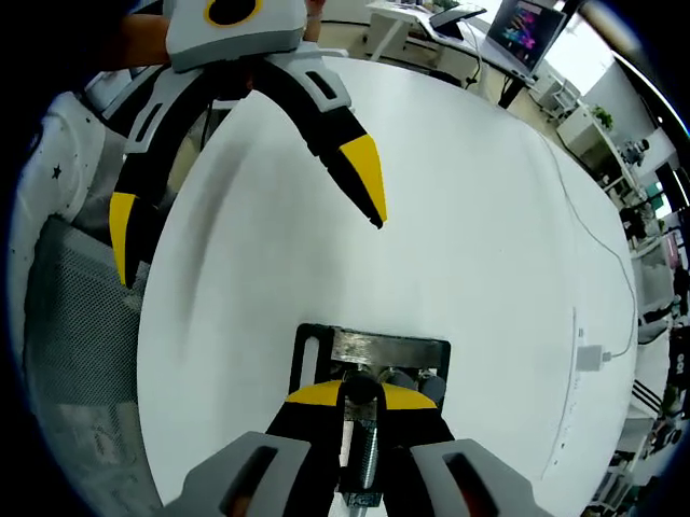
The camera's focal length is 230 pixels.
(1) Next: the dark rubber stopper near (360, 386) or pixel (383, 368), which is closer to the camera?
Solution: the dark rubber stopper near (360, 386)
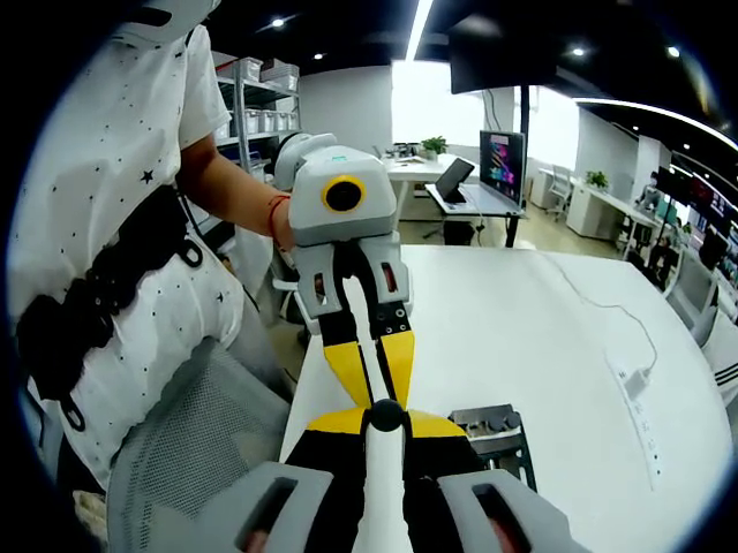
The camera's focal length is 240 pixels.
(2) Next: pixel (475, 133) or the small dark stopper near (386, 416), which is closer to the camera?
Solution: the small dark stopper near (386, 416)
